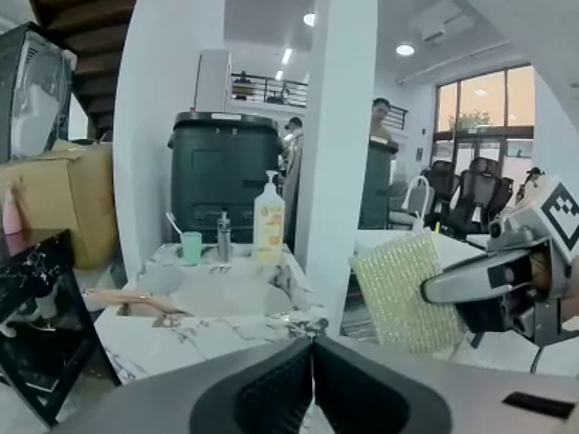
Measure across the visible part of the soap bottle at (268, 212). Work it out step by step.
Real span ~ 30.8 cm
Edge pixels: (267, 262), (270, 170)
Span in pixels = sqrt((270 - 267)**2 + (262 - 170)**2) = 92 px
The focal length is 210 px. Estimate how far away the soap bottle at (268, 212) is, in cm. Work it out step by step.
Depth = focal length * real span / span in pixels = 210 * 30.8 / 92 = 70.3 cm
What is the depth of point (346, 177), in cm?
82.1
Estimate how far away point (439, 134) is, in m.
6.268
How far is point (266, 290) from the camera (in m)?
0.688
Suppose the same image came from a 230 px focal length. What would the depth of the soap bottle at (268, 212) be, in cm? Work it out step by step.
Depth = focal length * real span / span in pixels = 230 * 30.8 / 92 = 77.0 cm
